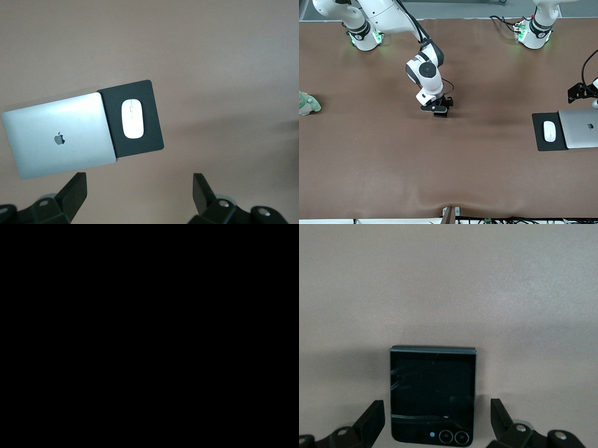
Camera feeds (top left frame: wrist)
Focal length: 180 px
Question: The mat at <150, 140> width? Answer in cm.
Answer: 14.7 centimetres

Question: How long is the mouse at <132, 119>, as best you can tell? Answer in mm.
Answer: 113 millimetres

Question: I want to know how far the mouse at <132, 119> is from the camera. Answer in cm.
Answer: 50.9 centimetres

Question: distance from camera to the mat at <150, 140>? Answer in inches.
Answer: 21.0 inches

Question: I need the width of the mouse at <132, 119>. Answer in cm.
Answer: 5.9 centimetres

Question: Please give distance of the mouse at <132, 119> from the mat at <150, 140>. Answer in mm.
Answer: 85 millimetres

